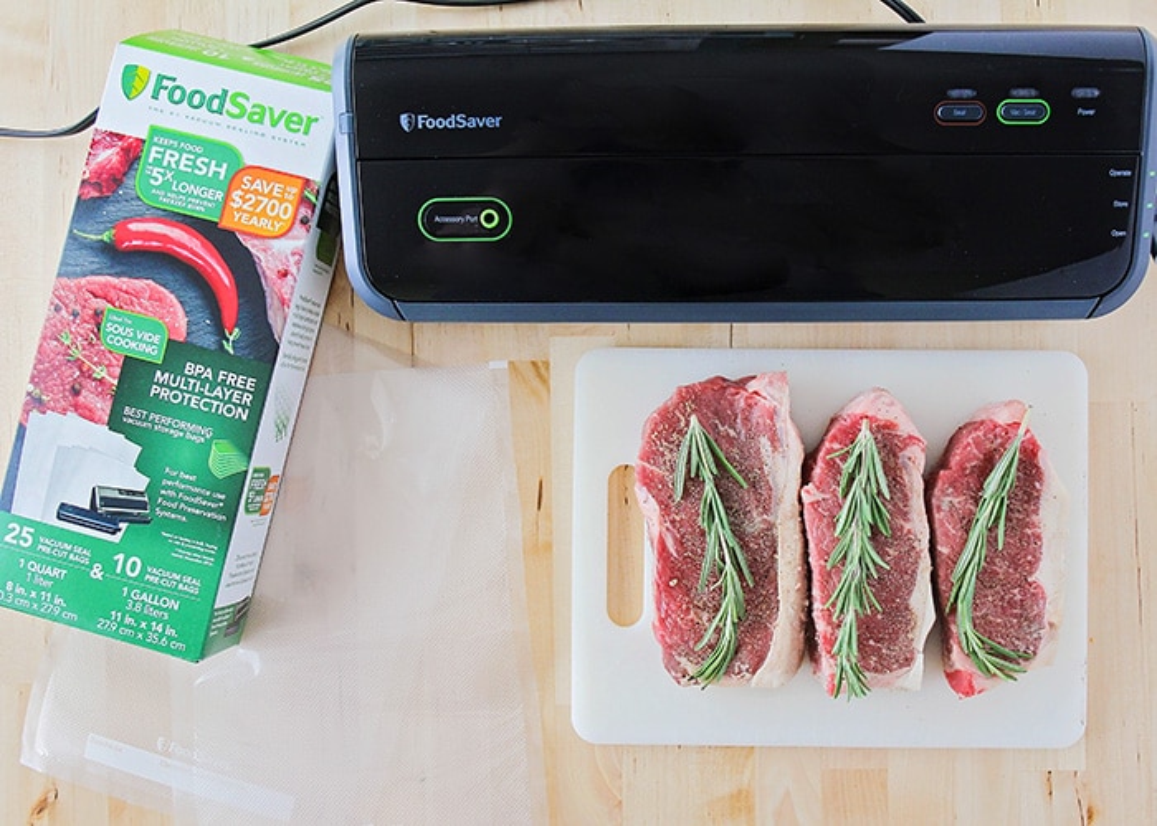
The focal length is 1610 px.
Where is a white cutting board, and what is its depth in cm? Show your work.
Position in the image: (800, 706)
Edges: (572, 582), (1083, 532)
Size in the image = sqrt((1083 - 572)^2 + (582 - 532)^2) = 513 px
True size: about 28.6 cm
Distance from the camera = focal length * true size / size in the image = 1610 * 28.6 / 513 = 89.8 cm
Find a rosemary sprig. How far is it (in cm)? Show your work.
Position in the image: (858, 554)
Edges: (848, 696), (865, 418)
Size in the image = sqrt((865 - 848)^2 + (696 - 418)^2) = 279 px
True size: about 14.6 cm
Distance from the camera = focal length * true size / size in the image = 1610 * 14.6 / 279 = 84.3 cm
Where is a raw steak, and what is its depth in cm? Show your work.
Position in the image: (751, 522)
Edges: (721, 377), (734, 681)
Size in the image = sqrt((734 - 721)^2 + (681 - 377)^2) = 304 px
True size: about 16.4 cm
Distance from the camera = focal length * true size / size in the image = 1610 * 16.4 / 304 = 86.9 cm
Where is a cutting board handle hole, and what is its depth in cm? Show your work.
Position in the image: (623, 549)
Edges: (622, 465), (625, 626)
Size in the image = sqrt((625 - 622)^2 + (626 - 465)^2) = 161 px
True size: about 9.2 cm
Distance from the camera = focal length * true size / size in the image = 1610 * 9.2 / 161 = 92.0 cm
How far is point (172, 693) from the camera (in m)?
0.926
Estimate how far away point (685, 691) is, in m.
0.902
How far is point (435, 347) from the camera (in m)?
0.919
